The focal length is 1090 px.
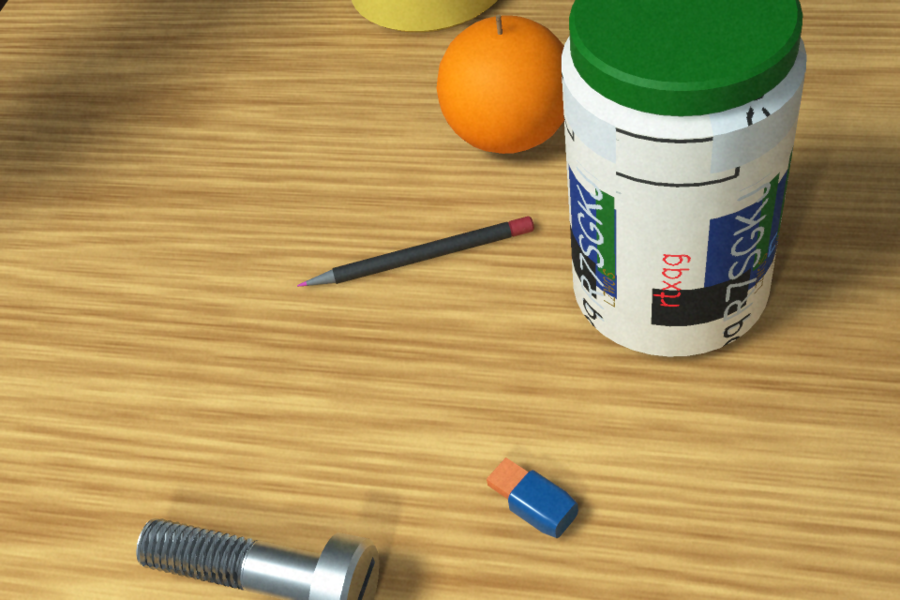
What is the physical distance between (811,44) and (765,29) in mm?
247

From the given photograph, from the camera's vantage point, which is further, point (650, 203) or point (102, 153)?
point (102, 153)

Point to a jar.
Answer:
(679,163)

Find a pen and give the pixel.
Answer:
(424,252)

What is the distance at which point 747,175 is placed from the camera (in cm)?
39.4

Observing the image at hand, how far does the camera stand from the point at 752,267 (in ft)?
1.445

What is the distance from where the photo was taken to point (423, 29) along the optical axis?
0.643 m

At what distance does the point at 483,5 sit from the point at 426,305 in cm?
22.2

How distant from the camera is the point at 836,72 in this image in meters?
0.583

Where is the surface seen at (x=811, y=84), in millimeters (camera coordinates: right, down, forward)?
(192, -115, 579)

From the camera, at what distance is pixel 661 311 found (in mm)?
450

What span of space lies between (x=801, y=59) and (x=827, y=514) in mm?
174

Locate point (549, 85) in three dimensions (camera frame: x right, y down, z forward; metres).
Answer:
(0.049, -0.105, 0.531)

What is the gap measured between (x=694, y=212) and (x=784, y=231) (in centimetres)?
13.4

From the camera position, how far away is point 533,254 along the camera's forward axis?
0.527m

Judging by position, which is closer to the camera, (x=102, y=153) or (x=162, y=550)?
(x=162, y=550)

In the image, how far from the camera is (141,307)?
21.13 inches

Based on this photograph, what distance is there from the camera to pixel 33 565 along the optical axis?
0.452 metres

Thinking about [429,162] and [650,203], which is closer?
[650,203]
